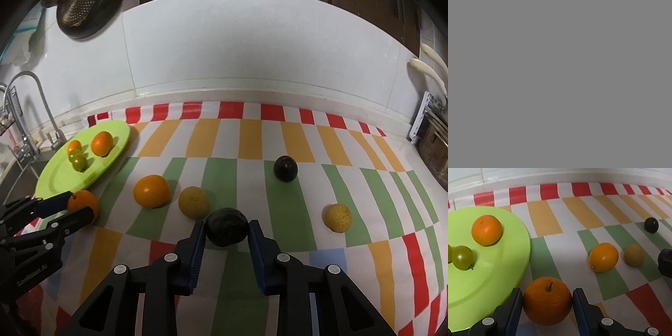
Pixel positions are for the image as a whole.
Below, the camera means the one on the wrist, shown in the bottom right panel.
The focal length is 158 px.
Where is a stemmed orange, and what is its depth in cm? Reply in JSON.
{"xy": [546, 300], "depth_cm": 11.0}
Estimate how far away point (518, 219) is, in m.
0.214
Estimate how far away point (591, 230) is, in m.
0.230
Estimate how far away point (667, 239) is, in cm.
22.2
